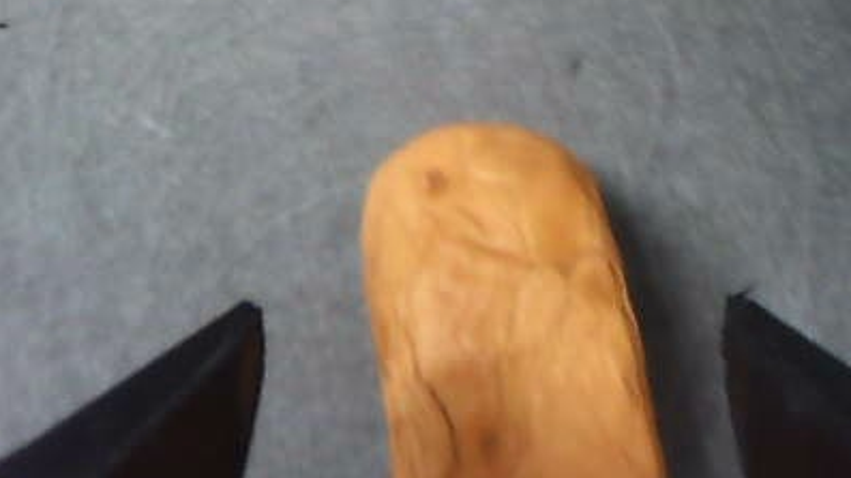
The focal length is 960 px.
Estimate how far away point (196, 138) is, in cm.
22.5
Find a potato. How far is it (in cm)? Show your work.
Pixel: (524, 444)
Edges: (382, 390), (642, 356)
Size in the image = √((642 − 382)² + (390 − 356)²) = 262 px
Real size ≈ 4.4 cm
Distance = focal length × real size / size in the image = 960 × 4.4 / 262 = 16.1 cm
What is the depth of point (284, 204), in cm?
21.8
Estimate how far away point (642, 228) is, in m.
0.21
